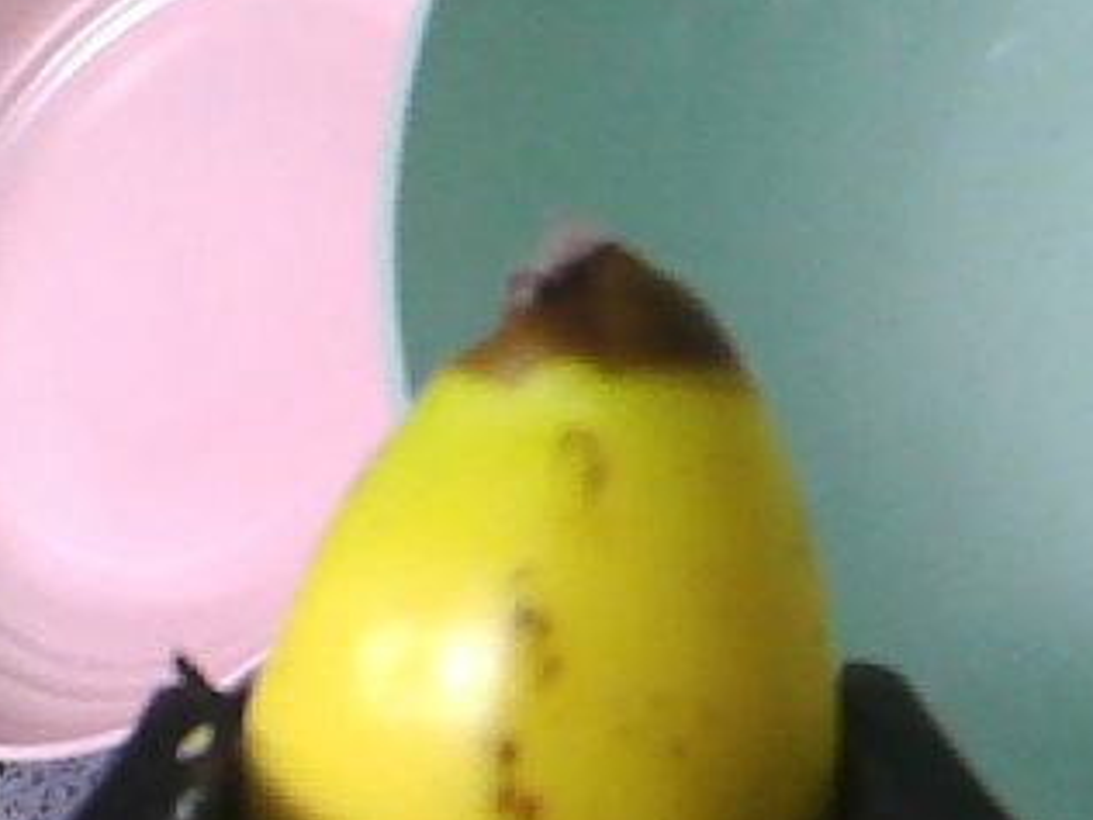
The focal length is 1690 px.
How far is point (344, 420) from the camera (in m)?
0.32
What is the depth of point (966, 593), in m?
0.23
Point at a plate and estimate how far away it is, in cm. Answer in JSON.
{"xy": [88, 385], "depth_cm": 36.0}
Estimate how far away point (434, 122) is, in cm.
21.6
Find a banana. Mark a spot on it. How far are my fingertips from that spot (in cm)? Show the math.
Where the fingertips would meet: at (483, 794), depth ≈ 11.7 cm
Banana: at (541, 717), depth ≈ 8.5 cm
Ahead = object depth - fingertip depth = 8.5 - 11.7 = -3.2 cm
Right of the fingertips ≈ 0.3 cm
Down from the fingertips ≈ -1.2 cm
Straight-line distance = sqrt(ahead^2 + right^2 + down^2) = sqrt((-3.2)^2 + 0.3^2 + (-1.2)^2) = 3.4 cm
